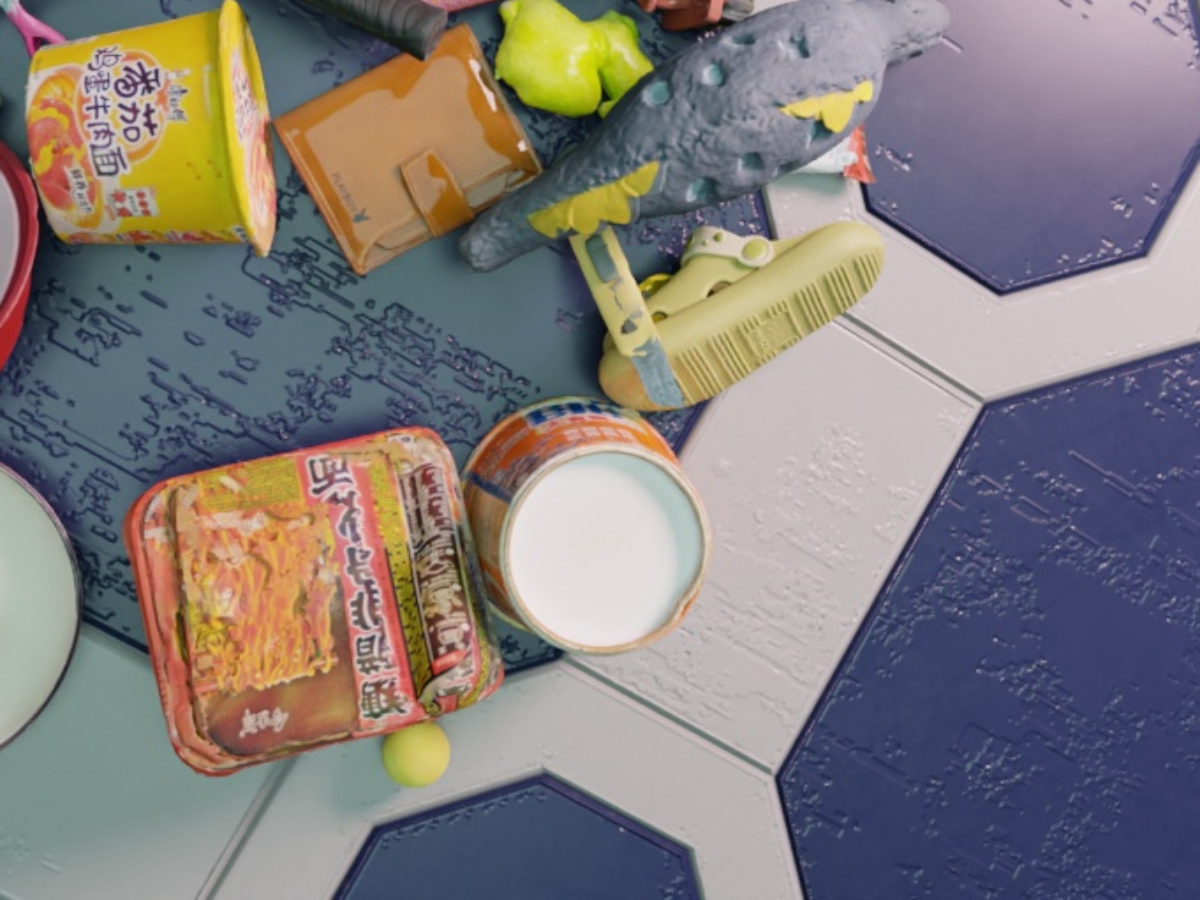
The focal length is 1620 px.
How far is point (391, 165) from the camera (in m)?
0.946
